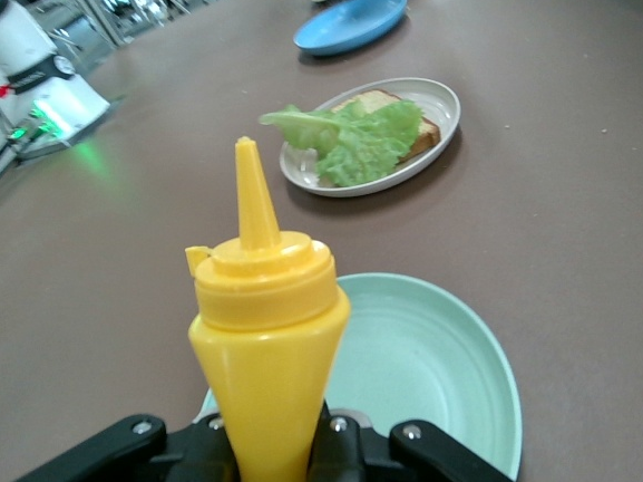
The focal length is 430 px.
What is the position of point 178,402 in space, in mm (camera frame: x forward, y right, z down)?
(333, -110, 124)

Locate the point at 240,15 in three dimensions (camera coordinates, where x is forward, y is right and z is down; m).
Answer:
(1.125, -0.215, -0.596)

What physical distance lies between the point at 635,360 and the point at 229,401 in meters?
0.24

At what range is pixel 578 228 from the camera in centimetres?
31.1

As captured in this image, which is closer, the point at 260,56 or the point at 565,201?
the point at 565,201

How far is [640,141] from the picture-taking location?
0.35m

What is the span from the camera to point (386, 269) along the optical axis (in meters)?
0.35

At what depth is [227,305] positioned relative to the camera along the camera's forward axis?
96mm

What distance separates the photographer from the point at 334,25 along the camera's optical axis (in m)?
0.77

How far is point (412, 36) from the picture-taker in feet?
2.11

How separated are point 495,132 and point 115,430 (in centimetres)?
41.3

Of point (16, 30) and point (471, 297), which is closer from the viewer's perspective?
point (471, 297)

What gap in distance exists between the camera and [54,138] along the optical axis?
0.88 meters

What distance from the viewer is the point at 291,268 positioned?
10.0 cm

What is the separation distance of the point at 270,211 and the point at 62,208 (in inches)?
27.05

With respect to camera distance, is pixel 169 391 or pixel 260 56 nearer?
pixel 169 391

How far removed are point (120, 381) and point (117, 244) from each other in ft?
0.70

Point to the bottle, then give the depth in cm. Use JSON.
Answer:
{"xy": [266, 335], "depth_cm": 9.5}
